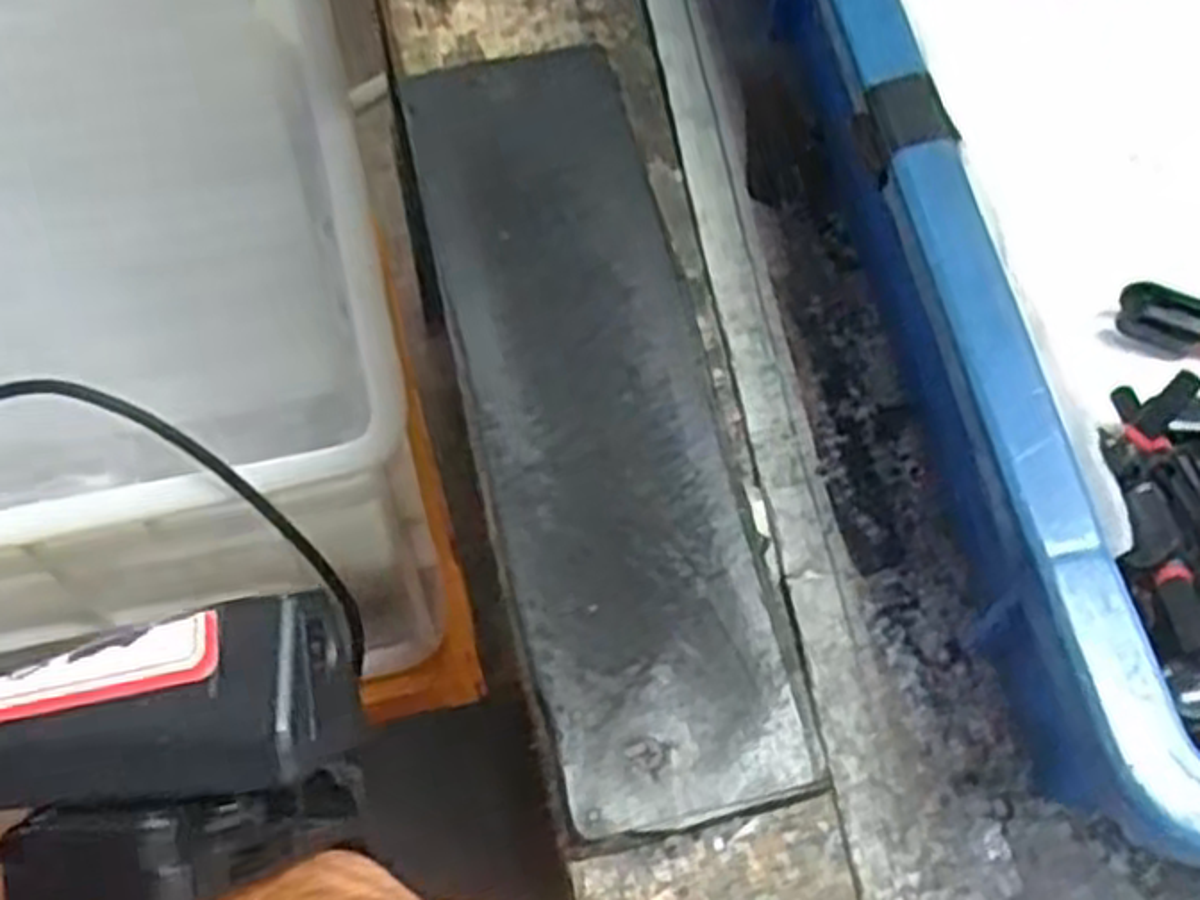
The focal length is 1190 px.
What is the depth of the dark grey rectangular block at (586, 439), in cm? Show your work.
Opposite edges: (480, 65), (698, 823)
True size ≈ 19.7 cm
Size in pixels = √((698 − 480)² + (823 − 65)²) = 789 px
Depth = focal length × true size ÷ size in pixels = 1190 × 19.7 ÷ 789 = 29.7 cm
